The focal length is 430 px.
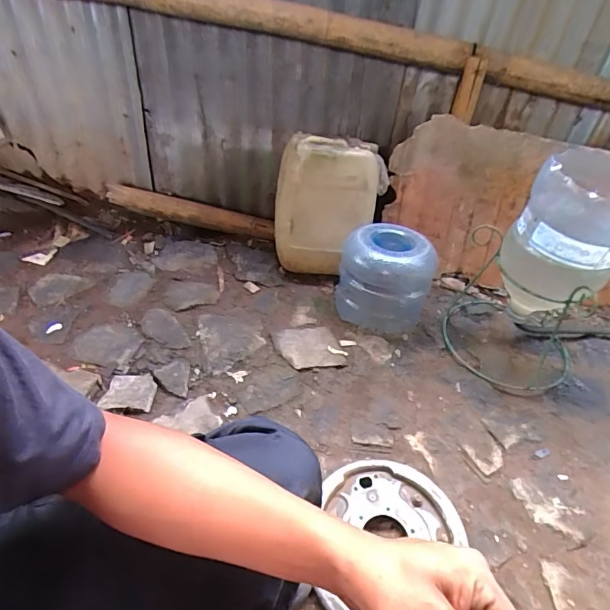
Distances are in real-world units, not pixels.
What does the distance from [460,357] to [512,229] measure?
370mm

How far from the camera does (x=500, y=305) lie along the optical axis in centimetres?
137.7

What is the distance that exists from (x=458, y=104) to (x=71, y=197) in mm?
1226

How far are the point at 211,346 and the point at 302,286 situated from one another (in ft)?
1.23

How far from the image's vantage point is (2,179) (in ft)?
4.39

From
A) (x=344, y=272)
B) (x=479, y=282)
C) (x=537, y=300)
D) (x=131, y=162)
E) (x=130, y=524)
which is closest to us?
(x=130, y=524)

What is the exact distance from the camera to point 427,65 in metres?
1.16

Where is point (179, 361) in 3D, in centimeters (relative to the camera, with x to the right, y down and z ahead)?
(-30.8, 13.8, 105.7)

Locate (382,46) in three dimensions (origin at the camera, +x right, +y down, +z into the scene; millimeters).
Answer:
(200, -664, 1105)

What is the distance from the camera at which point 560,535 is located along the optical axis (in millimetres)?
861

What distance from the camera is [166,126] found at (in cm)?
124.3

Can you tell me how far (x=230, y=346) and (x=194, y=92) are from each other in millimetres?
702

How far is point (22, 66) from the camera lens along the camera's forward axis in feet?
3.73

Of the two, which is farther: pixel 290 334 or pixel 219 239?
pixel 219 239

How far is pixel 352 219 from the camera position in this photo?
4.071 ft

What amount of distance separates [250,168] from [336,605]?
115.8 centimetres

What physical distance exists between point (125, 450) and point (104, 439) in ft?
0.07

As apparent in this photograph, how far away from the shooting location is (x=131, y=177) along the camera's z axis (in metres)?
1.34

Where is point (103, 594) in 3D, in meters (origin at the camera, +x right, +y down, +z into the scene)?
(-0.192, 0.276, 0.410)

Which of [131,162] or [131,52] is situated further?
[131,162]

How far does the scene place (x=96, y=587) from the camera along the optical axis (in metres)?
0.41

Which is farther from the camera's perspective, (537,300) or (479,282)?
(479,282)

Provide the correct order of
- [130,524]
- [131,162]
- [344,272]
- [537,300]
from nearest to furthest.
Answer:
[130,524], [537,300], [344,272], [131,162]
